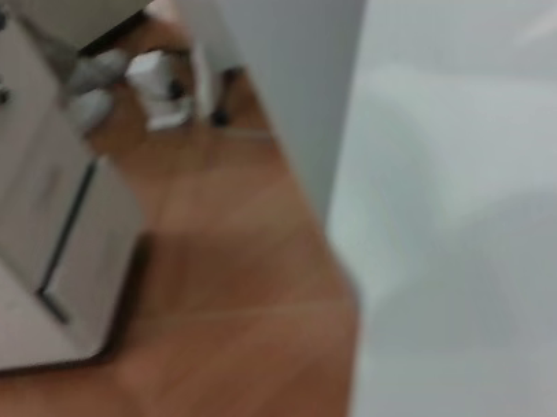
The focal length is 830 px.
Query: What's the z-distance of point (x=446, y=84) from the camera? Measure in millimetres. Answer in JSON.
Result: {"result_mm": 483}
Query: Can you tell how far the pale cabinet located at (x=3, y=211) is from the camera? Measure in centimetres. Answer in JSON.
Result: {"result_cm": 120.7}
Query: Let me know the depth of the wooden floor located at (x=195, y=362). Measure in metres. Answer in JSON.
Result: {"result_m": 1.274}
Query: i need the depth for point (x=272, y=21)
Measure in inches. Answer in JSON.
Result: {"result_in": 29.9}
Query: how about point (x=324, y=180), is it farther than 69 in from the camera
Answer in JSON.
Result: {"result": false}
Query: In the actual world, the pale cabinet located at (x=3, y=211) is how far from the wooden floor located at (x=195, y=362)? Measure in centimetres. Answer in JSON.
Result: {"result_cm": 35.9}
